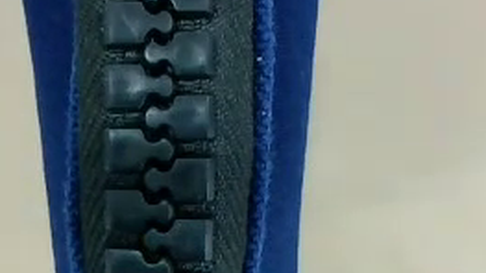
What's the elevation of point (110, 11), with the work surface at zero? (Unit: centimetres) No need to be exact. 35 centimetres
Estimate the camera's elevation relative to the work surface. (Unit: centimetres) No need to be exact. 42 centimetres
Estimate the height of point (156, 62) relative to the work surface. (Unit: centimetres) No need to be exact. 35 centimetres
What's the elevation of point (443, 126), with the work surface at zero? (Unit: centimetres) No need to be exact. 0 centimetres
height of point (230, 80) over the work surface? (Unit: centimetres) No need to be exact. 34 centimetres
